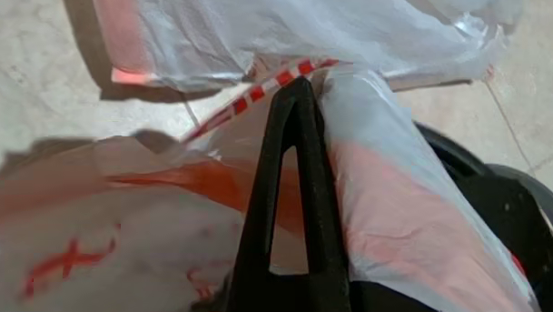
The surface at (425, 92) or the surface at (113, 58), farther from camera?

The surface at (425, 92)

